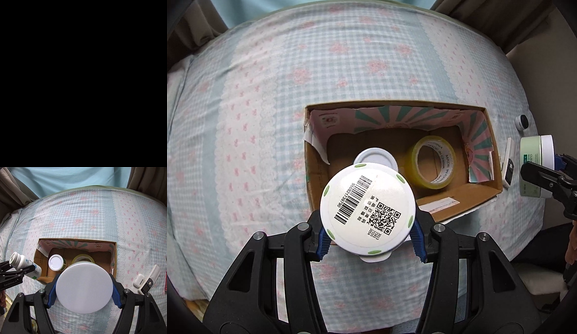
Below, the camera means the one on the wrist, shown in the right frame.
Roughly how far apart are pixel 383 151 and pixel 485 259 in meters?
0.197

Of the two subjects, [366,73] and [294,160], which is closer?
[294,160]

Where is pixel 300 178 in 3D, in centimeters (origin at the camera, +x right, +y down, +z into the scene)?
(-12.4, 3.5, 25.4)

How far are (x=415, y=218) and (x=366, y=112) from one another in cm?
16.2

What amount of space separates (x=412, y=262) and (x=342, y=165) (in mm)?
238

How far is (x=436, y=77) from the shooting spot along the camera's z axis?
0.340 m

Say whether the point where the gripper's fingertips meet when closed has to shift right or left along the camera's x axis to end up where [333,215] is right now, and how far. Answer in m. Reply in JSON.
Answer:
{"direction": "left", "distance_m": 0.020}

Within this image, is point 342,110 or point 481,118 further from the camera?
point 481,118

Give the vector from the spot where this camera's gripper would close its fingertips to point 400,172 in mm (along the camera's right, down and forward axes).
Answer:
(51, -9, 155)

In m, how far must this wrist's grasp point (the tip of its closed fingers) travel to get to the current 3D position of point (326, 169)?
0.136

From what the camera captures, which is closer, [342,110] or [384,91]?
[342,110]

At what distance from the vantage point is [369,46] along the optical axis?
32.1 centimetres

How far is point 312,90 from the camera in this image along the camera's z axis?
280mm

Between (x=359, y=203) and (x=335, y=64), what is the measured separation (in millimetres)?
323

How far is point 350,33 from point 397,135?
0.989 feet

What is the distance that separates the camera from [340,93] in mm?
290

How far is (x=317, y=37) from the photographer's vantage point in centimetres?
30.3

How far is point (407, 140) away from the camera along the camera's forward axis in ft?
0.971

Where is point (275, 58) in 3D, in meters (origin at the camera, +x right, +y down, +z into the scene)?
(-0.233, -0.239, 0.274)

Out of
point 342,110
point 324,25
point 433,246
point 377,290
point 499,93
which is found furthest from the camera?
point 499,93

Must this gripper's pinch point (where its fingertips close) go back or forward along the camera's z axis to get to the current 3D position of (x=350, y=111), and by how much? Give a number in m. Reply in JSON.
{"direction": "forward", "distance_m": 0.074}

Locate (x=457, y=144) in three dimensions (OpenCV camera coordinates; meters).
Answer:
(0.191, -0.029, 0.316)

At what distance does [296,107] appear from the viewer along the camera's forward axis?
271 millimetres

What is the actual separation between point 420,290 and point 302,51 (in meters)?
0.616

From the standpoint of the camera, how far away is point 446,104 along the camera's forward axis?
221mm

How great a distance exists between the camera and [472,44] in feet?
1.359

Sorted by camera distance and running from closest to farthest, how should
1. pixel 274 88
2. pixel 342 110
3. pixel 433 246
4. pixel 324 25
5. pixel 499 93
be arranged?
pixel 433 246 < pixel 342 110 < pixel 274 88 < pixel 324 25 < pixel 499 93
